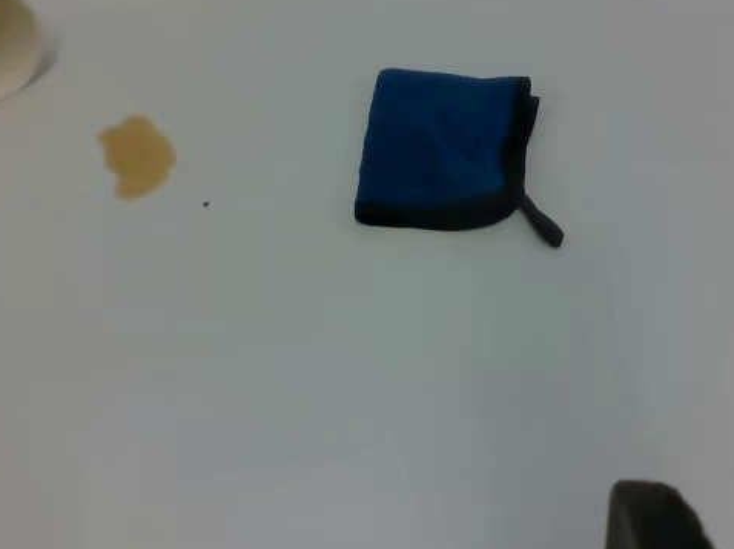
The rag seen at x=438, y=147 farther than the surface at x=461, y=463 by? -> approximately 10 cm
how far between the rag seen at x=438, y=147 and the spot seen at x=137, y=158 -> approximately 20 cm
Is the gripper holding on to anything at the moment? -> No, it doesn't appear to be holding or touching anything in view.
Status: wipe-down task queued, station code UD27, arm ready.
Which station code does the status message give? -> The station code given is UD27.
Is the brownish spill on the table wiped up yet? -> No, still there
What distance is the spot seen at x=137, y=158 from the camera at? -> approximately 62 cm
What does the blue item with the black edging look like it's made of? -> It looks like it's made of soft fabric, perhaps microfibre or terry cloth.
